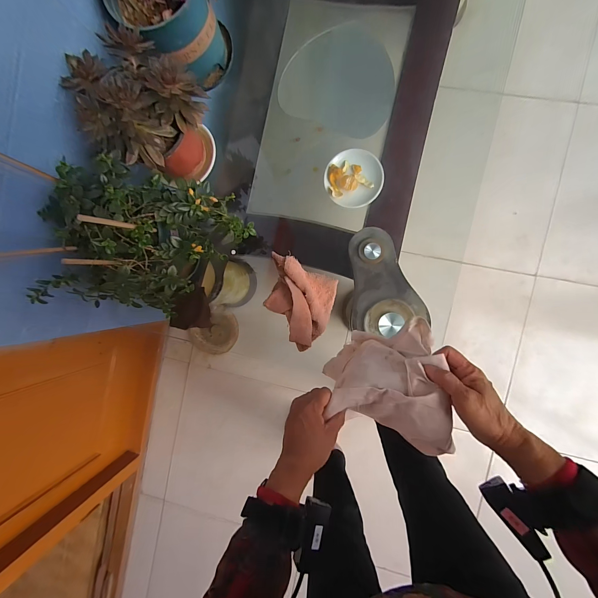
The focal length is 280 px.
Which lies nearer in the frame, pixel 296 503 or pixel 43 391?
pixel 296 503

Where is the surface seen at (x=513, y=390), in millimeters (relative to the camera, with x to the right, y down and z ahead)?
(804, 343, 1048)

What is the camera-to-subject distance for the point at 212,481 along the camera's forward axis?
3.859 ft

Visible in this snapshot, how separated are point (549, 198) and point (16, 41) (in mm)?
1457

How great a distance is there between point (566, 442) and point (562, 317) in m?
0.46

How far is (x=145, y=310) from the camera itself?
0.82 m

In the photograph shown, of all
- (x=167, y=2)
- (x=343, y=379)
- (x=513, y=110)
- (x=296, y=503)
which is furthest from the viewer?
(x=513, y=110)

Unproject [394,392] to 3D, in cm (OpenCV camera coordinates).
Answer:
(12.5, 12.2, 36.8)

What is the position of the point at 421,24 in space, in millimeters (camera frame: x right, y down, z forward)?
(343, -767, 784)

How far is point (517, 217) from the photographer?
1031mm

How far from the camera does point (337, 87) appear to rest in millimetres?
866

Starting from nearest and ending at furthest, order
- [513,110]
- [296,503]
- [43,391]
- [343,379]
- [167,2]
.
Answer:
1. [296,503]
2. [343,379]
3. [167,2]
4. [43,391]
5. [513,110]

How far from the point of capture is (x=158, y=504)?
1251 millimetres

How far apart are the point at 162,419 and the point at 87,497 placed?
33.2 cm

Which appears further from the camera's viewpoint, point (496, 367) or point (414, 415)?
point (496, 367)

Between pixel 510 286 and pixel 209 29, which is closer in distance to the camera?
pixel 209 29

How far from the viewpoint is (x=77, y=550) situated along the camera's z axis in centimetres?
141.6

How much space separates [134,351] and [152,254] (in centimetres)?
79.3

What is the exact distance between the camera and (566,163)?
992 mm

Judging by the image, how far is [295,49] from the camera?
0.83m

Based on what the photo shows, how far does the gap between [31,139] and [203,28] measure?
0.39 metres

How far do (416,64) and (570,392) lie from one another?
1.23 metres

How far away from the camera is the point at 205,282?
811mm
